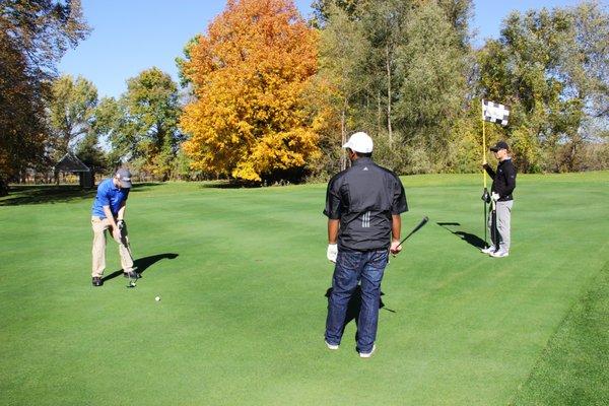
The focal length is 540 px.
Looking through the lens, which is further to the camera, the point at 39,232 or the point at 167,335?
the point at 39,232

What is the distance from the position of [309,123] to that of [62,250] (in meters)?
33.5

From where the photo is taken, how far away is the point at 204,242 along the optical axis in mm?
13797

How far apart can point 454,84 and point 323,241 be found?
36910 millimetres

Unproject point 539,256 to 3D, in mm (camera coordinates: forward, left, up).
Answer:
(10953, -4751, -1078)

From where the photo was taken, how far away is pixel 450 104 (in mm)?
46000

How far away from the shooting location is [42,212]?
23.1 metres

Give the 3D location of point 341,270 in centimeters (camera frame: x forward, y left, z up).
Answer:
(605, -41, -75)

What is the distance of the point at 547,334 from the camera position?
21.5 feet

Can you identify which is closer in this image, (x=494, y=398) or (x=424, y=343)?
(x=494, y=398)

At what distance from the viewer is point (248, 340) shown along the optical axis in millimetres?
6543

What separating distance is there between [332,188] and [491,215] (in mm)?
6867

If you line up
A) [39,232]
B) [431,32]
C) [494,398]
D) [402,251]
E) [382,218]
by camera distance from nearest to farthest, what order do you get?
[494,398]
[382,218]
[402,251]
[39,232]
[431,32]

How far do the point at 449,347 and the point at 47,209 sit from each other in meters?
23.0

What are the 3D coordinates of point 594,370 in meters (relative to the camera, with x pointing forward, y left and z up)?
(5.49, -2.94, -1.70)

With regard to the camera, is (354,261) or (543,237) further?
(543,237)

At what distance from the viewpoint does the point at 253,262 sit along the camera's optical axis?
1112cm

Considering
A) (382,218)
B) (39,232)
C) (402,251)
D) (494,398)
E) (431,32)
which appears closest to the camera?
(494,398)

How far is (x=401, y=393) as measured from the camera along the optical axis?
16.7 feet

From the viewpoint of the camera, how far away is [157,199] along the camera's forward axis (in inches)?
1113

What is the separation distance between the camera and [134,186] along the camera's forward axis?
6494 centimetres

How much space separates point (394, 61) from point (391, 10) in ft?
15.1

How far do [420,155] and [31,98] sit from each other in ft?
97.7
